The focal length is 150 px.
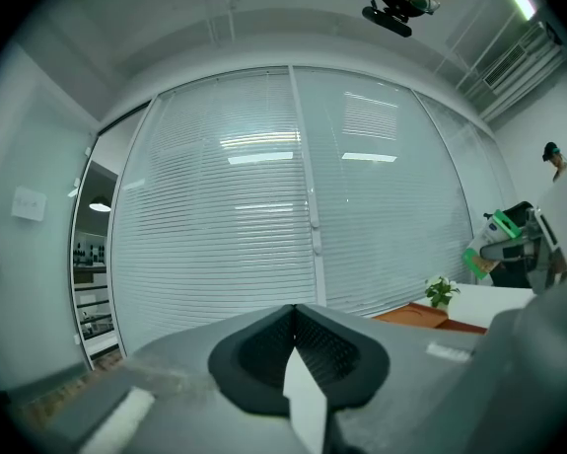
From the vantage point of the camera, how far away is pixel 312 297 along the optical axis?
51.9 centimetres

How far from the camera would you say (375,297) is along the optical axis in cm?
51.7

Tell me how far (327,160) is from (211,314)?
2.652 feet

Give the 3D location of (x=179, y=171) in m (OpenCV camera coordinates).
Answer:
(-0.506, -0.271, 0.619)

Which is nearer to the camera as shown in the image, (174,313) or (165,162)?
(174,313)

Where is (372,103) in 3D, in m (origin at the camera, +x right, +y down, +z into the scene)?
(0.558, -0.786, 0.690)

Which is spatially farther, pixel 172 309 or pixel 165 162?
pixel 165 162

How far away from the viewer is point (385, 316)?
34.0 centimetres

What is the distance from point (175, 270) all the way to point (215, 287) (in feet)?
0.66

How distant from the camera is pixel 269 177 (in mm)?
603

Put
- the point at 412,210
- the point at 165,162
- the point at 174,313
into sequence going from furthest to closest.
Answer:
1. the point at 165,162
2. the point at 412,210
3. the point at 174,313

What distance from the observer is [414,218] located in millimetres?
570

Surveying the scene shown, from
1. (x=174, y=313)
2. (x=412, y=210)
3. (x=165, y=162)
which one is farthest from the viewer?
(x=165, y=162)

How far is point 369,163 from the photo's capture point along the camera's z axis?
2.008 ft

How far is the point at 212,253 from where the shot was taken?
0.55 m

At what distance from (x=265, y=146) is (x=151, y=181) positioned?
624 millimetres

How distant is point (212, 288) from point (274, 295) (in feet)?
0.80

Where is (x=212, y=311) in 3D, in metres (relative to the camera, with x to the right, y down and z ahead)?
(-0.279, 0.332, 0.510)

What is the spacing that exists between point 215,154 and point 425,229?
1081mm

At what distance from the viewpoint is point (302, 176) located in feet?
1.97

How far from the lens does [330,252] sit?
1.798 ft

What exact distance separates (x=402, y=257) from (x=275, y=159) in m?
0.71

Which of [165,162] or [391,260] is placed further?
[165,162]
